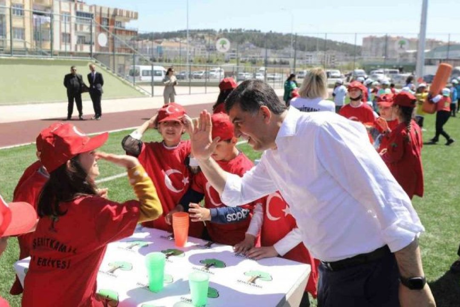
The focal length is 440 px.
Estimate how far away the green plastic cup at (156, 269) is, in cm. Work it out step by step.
Opposite edges: (155, 252), (155, 292)
Real span ≈ 21.0 cm
Span in the image = 292 − 252 = 40 px
Distance = focal length × real span ÷ span in the image = 440 × 21.0 ÷ 40 = 231.0 cm
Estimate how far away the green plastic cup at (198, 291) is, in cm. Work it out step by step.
Opposite edges: (198, 270), (198, 306)
Real span ≈ 17.7 cm
Span in the image = 306 − 270 = 36 px
Distance = focal length × real span ÷ span in the image = 440 × 17.7 ÷ 36 = 216.3 cm
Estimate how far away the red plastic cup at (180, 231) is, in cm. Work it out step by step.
Opposite edges: (180, 211), (180, 247)
Real span ≈ 23.3 cm
Span in the image = 247 − 211 = 36 px
Distance = focal length × real span ÷ span in the image = 440 × 23.3 ÷ 36 = 284.8 cm
